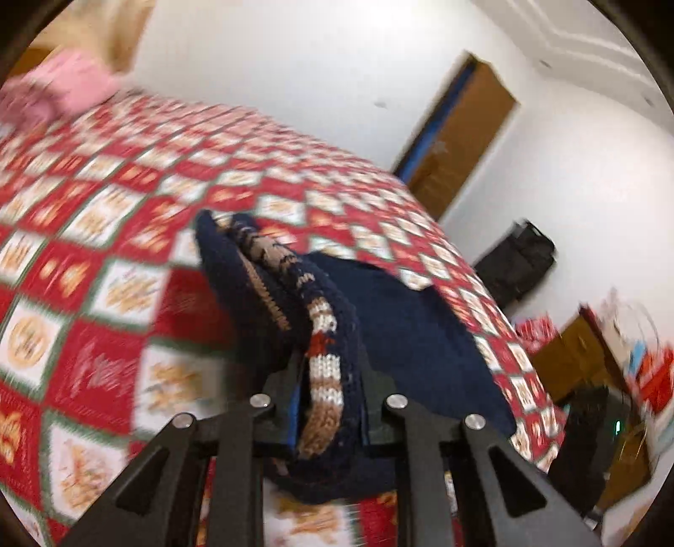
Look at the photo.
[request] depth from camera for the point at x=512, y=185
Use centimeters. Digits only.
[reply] 191
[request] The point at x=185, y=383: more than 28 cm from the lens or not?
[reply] nope
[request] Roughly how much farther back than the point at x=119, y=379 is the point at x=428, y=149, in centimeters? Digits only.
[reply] 181
